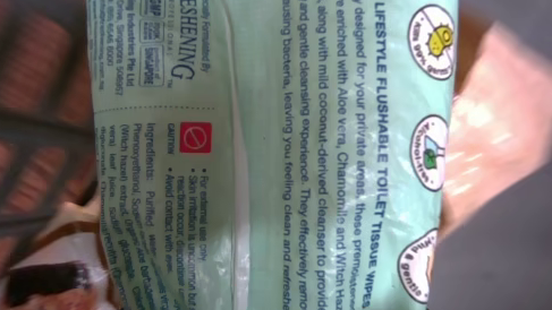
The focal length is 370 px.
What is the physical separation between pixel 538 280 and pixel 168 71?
185mm

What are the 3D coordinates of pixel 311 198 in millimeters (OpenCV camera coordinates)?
(6, 8, 66)

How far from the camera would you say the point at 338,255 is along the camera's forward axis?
0.07 metres

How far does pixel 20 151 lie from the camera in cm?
10.8

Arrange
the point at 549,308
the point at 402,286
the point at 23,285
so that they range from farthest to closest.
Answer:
the point at 549,308 > the point at 23,285 > the point at 402,286

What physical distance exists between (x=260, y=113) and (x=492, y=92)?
12.3 cm

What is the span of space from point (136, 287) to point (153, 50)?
4.4cm

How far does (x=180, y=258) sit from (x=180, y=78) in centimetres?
3.3

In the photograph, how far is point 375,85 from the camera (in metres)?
0.07

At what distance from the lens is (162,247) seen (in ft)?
0.22

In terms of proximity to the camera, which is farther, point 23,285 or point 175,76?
point 23,285

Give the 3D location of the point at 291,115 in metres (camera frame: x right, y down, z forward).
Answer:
(0.003, -0.007, 0.068)

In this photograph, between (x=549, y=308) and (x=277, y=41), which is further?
(x=549, y=308)

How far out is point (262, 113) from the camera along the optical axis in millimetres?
68

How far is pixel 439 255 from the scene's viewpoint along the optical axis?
0.16 metres

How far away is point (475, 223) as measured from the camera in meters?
0.16

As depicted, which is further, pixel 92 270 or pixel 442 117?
pixel 92 270

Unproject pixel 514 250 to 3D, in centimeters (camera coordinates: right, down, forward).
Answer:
(10.6, 4.3, 16.5)

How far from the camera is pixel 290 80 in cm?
6.8

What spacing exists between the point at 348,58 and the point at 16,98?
88 millimetres

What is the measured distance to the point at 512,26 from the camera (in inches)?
6.55

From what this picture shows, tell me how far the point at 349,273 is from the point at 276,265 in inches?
0.52

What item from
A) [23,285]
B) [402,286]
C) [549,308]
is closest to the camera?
[402,286]
